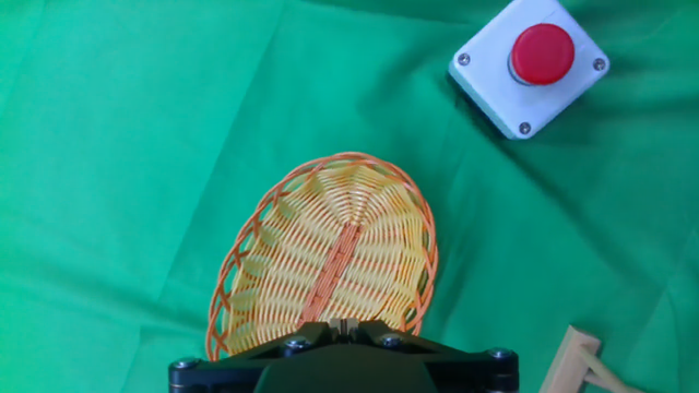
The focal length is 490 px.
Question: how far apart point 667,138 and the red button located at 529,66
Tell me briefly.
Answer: Between point 667,138 and the red button located at 529,66, the distance is 161 mm.

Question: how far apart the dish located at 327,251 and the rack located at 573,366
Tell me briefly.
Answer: Between the dish located at 327,251 and the rack located at 573,366, the distance is 207 mm.

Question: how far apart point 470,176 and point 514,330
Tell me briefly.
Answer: Between point 470,176 and point 514,330, the distance is 126 mm.

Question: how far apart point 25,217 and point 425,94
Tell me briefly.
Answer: Between point 25,217 and point 425,94, the distance is 345 mm.

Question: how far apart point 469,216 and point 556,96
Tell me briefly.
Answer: Between point 469,216 and point 556,96, the distance is 115 mm.

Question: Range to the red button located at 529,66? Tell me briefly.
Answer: Looking through the camera, the red button located at 529,66 is about 282 mm away.

